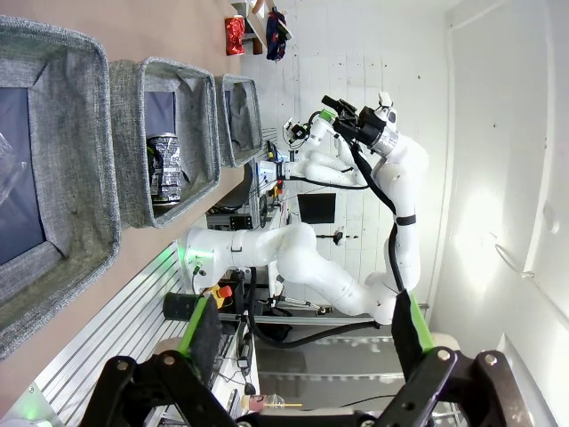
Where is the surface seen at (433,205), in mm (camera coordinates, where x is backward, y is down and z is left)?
(-3591, -158, -1732)

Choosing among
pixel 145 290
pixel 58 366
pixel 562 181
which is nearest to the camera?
pixel 58 366

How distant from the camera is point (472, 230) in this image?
2832mm

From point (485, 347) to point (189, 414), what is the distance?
3.065 metres

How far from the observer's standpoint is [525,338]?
5.783ft

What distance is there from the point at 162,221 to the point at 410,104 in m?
3.547

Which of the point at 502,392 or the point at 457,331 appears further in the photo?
the point at 457,331

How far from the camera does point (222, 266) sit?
958mm

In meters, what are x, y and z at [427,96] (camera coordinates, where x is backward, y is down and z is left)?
(-3.268, -1.386, -1.582)

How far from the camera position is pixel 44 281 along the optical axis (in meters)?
0.250

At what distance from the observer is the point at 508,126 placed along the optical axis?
2.115 metres

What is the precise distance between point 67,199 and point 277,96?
3.510 meters

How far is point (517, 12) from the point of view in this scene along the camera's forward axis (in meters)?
1.632

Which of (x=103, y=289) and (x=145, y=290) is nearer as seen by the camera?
(x=103, y=289)

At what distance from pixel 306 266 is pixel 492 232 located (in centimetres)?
233.1

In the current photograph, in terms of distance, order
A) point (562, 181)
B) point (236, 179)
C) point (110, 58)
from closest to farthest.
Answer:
point (110, 58) → point (236, 179) → point (562, 181)

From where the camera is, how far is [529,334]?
5.678 feet

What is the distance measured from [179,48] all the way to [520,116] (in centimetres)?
243.4

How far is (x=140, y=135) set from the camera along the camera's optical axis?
13.19 inches

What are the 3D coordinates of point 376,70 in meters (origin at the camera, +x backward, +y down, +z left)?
(-3.278, -1.656, -0.991)

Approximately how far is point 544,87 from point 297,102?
8.479 feet

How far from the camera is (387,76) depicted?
3.278 meters
